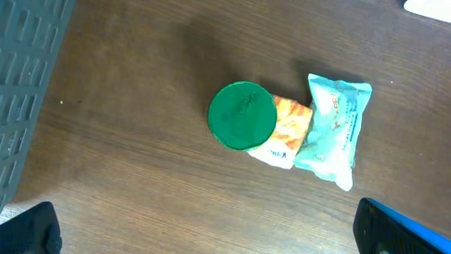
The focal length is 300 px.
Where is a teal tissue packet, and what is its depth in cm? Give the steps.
Position in the image: (341, 97)
Endpoints: (324, 179), (340, 81)
Apparent span = √((340 - 324)² + (179 - 81)²) = 99 px
Physical span ≈ 11.6 cm
Distance = focal length × physical span / apparent span = 300 × 11.6 / 99 = 35.2 cm
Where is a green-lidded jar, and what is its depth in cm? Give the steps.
Position in the image: (241, 111)
Endpoints: (242, 81), (242, 150)
Apparent span = 150 - 81 = 69 px
Physical span ≈ 6.5 cm
Distance = focal length × physical span / apparent span = 300 × 6.5 / 69 = 28.3 cm
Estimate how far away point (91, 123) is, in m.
0.361
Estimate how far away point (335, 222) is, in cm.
37.4
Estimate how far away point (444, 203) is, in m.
0.379
